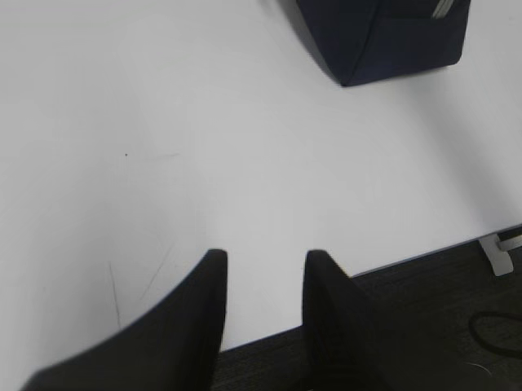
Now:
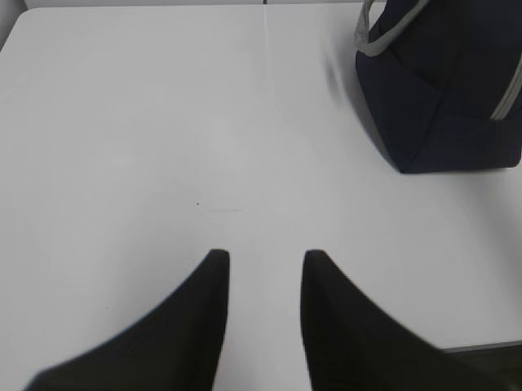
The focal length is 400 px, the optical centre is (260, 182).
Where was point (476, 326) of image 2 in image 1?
[427, 235]
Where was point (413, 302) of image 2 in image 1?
[365, 223]
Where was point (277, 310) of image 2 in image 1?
[232, 256]
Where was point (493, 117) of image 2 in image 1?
[434, 15]
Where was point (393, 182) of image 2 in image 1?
[336, 99]
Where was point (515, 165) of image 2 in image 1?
[456, 62]
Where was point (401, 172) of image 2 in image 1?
[343, 86]
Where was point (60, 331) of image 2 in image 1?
out of view
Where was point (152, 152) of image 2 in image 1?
[61, 101]
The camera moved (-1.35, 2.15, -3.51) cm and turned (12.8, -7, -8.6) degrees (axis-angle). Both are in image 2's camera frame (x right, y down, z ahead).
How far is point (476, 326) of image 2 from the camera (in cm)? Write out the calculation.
In image 1: (427, 235)
Lens distortion: small
Corrected for the turn = (427, 235) rotated by (-12.8, 7, 8.6) degrees = (483, 369)
Parallax in y = 369 - 326 = 43 px
Pixels from centre = 369 - 182 = 187 px
Depth = (focal length * move down - pixels from centre * move ahead) / parallax = (400 * 2.15 - 187 * (-3.51)) / 43 = (860 - (-656.37)) / 43 = 1516.37 / 43 = 35.3 cm
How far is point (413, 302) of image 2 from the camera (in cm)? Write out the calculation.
In image 1: (365, 223)
Lens distortion: small
Corrected for the turn = (365, 223) rotated by (-12.8, 7, 8.6) degrees = (412, 342)
Parallax in y = 342 - 302 = 40 px
Pixels from centre = 342 - 182 = 160 px
Depth = (focal length * move down - pixels from centre * move ahead) / parallax = (400 * 2.15 - 160 * (-3.51)) / 40 = (860 - (-561.6)) / 40 = 1421.6 / 40 = 35.5 cm
